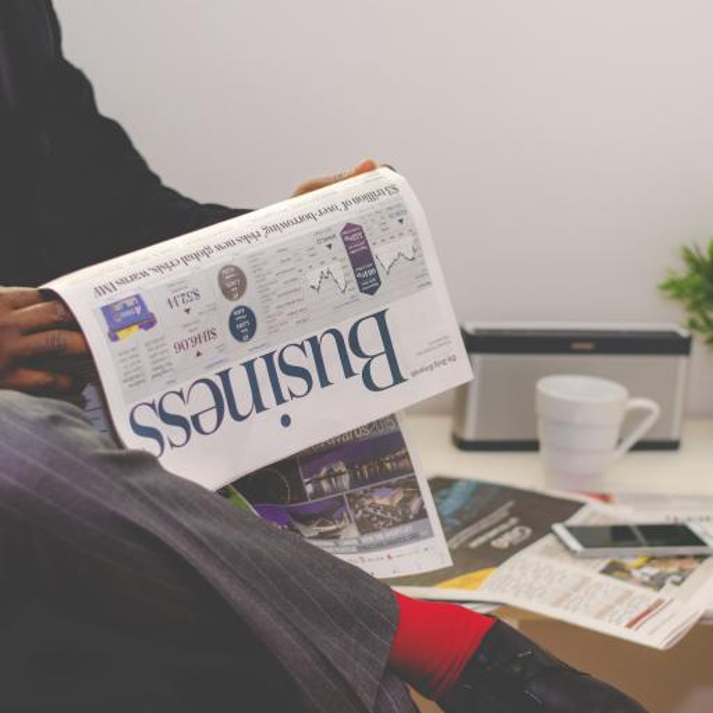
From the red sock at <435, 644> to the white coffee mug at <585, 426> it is 0.38m.
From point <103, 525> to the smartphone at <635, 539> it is 0.55m.
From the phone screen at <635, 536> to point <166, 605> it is 0.50m.
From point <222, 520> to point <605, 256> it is 0.72m.
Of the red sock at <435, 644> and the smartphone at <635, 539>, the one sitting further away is the smartphone.
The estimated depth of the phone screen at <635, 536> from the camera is 1.51m.
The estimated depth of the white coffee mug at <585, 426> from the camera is 1.60m.
